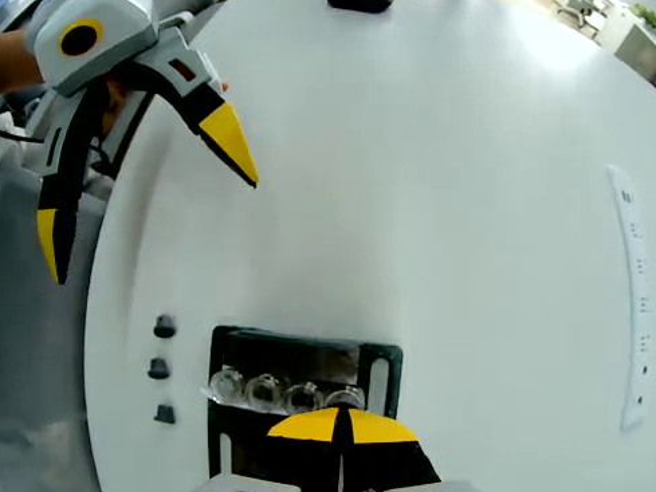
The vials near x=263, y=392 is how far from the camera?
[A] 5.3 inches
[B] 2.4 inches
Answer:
A
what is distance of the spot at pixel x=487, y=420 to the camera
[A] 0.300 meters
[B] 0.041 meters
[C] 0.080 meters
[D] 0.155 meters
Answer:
D
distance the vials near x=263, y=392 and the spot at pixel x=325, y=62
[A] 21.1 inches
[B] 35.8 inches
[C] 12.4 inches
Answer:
C
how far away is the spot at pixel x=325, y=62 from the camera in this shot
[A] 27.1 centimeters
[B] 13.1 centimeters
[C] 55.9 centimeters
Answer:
A
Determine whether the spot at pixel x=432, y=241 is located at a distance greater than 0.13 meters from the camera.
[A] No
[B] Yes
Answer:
B
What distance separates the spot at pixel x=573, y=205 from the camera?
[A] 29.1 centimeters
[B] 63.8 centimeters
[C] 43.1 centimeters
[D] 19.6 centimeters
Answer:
D
